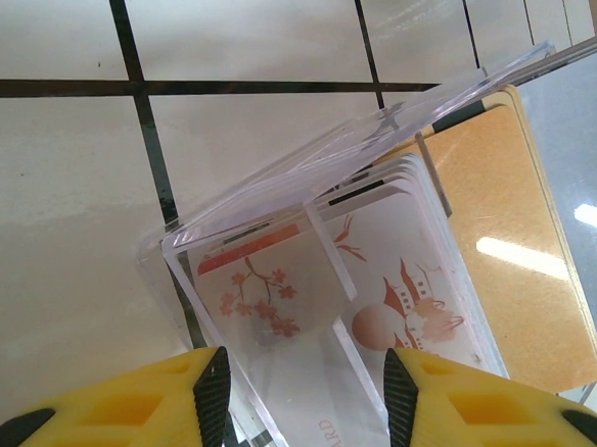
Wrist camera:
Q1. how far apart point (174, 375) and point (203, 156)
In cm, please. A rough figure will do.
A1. About 6 centimeters

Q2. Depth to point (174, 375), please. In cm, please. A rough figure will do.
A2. About 8 centimeters

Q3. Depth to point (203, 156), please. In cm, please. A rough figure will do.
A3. About 11 centimeters

